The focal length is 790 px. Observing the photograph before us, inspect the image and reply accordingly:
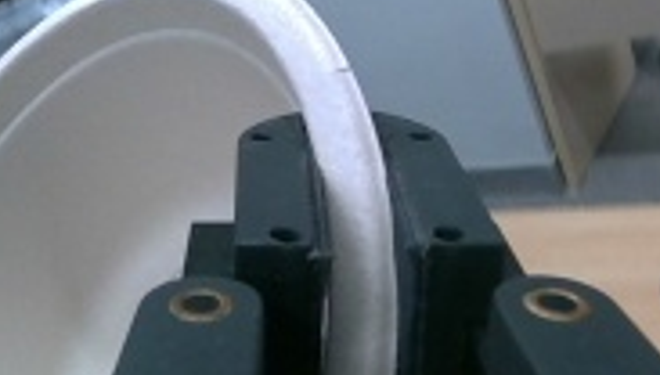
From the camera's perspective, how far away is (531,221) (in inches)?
22.32

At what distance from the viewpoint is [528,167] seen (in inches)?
70.88

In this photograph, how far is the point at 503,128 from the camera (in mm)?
1772

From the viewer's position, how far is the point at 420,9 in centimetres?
169.8

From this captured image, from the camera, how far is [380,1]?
68.25 inches

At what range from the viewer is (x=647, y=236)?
50.4 cm

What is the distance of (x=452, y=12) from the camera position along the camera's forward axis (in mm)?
1670

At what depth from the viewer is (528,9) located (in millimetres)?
1610

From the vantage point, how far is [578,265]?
0.50 metres
